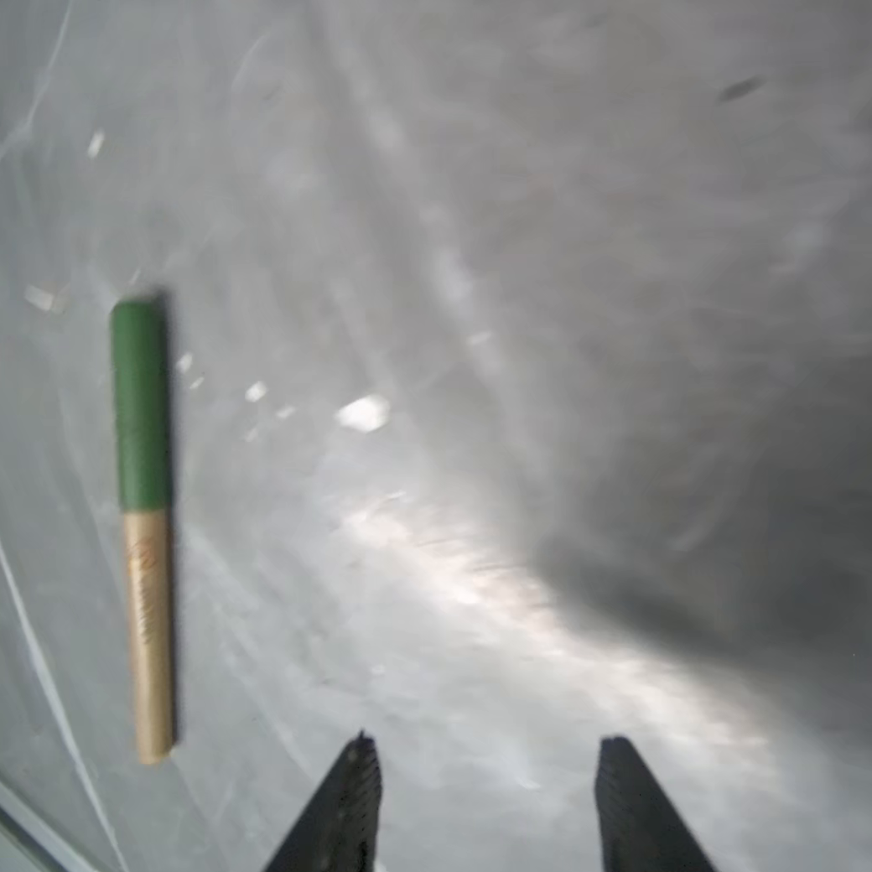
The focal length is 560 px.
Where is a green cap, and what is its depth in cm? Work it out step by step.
Location: (136, 317)
Opposite edges: (136, 300), (147, 510)
Size in pixels = √((147 - 136)² + (510 - 300)²) = 210 px
True size ≈ 5.7 cm
Distance from the camera = focal length · true size / size in pixels = 560 · 5.7 / 210 = 15.2 cm
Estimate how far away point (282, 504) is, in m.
0.164
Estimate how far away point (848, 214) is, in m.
0.113
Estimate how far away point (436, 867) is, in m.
0.160
